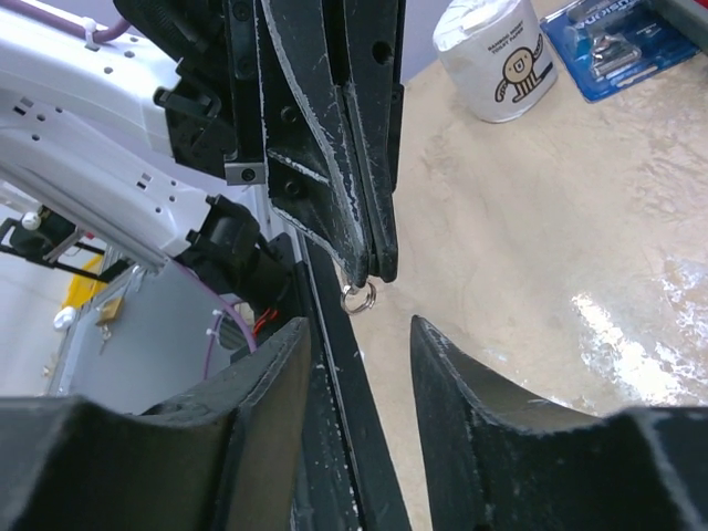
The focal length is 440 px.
Depth comparison of pixel [427, 394] and pixel [485, 363]: the farther is pixel [485, 363].
Depth comparison of pixel [339, 508] and pixel [443, 412]: the farther is pixel [339, 508].
Depth comparison of pixel [153, 451] and pixel [472, 231]: the farther is pixel [472, 231].
